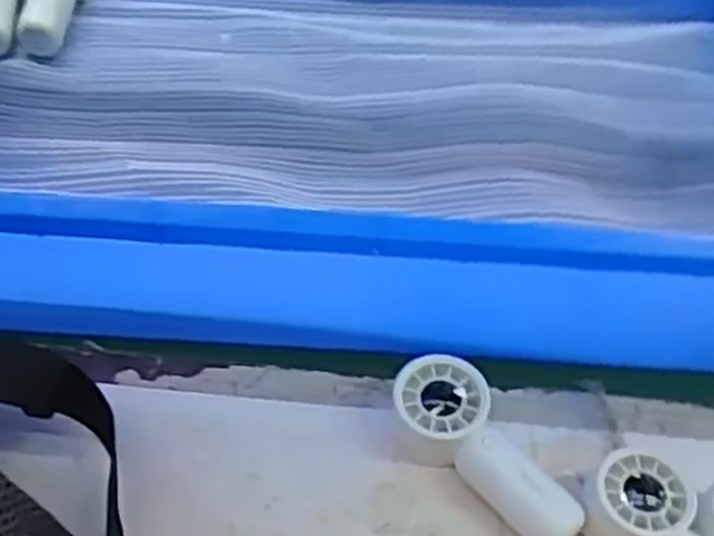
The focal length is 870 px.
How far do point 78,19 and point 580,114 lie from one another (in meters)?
0.368

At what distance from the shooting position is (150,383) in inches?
17.82

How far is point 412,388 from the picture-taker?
1.407ft

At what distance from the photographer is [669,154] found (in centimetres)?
62.8

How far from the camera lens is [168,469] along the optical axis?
41.2 cm

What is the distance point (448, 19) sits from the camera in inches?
27.88

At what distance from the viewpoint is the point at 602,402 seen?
46.9 cm

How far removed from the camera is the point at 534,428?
0.454m

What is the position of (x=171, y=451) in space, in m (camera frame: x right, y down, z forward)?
(-0.092, 0.091, 0.421)

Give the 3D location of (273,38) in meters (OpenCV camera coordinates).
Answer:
(-0.063, -0.163, 0.686)

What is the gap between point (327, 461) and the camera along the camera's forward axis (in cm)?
42.8

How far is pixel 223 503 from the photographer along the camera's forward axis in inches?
15.90

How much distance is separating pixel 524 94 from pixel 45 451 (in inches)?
16.17

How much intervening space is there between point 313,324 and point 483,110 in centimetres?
23.2

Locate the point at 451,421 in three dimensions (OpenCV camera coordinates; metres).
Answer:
(0.046, 0.076, 0.419)
